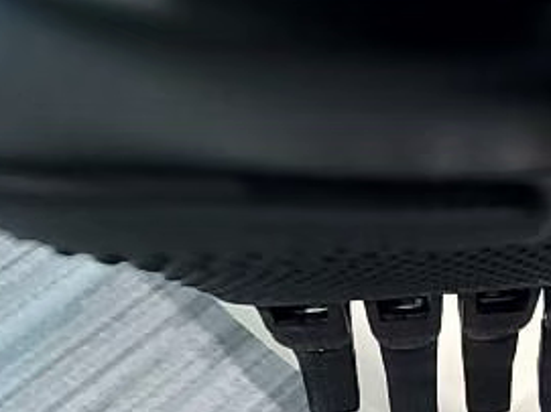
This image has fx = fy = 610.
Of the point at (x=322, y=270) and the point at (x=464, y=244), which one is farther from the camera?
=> the point at (x=322, y=270)
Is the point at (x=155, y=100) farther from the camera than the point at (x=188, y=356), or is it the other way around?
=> the point at (x=188, y=356)
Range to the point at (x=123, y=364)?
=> approx. 35.1 inches
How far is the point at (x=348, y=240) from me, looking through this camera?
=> approx. 2.9 inches
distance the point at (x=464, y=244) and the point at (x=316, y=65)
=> approx. 1.2 inches
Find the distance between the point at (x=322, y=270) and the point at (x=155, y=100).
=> approx. 1.6 inches
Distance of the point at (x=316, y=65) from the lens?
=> approx. 2.2 inches
